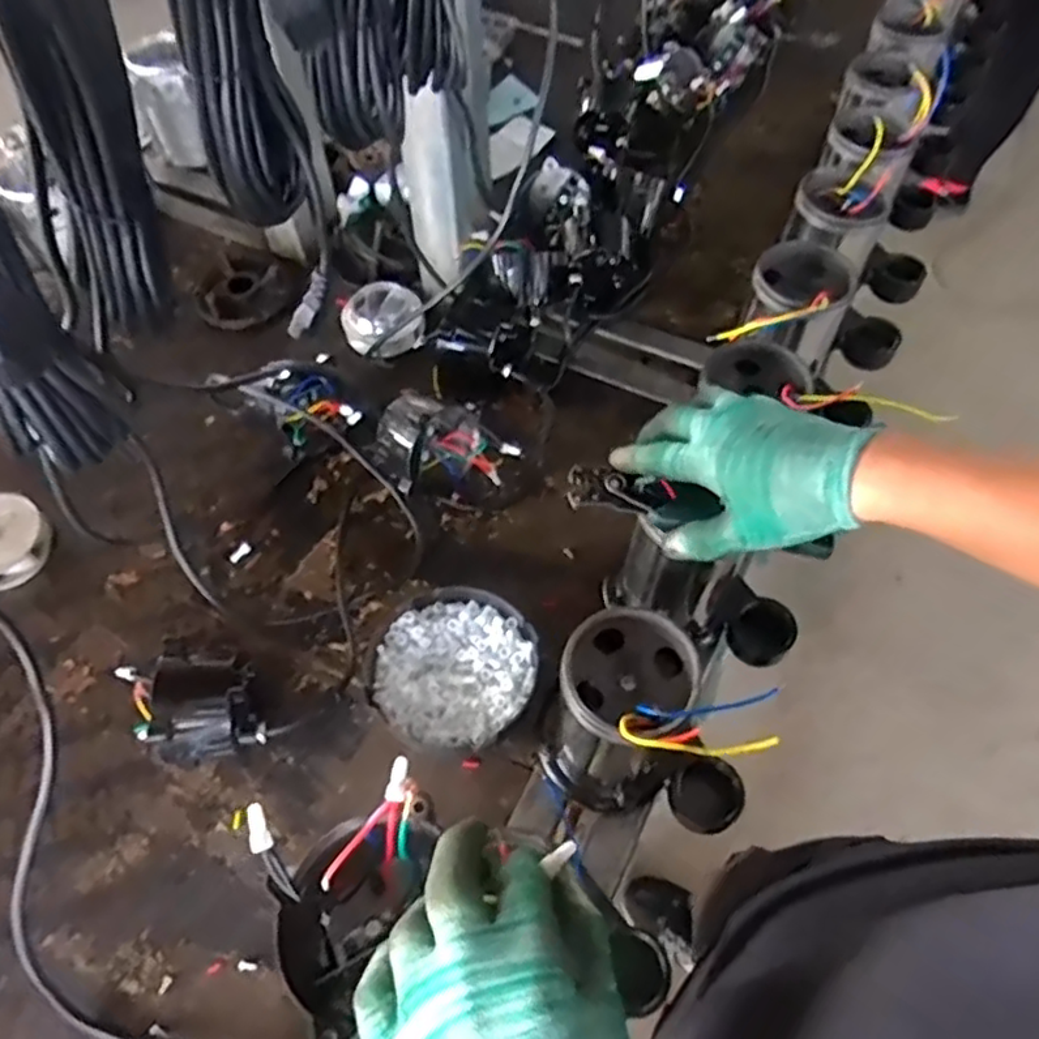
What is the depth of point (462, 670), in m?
0.641
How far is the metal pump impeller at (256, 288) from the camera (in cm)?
93.8
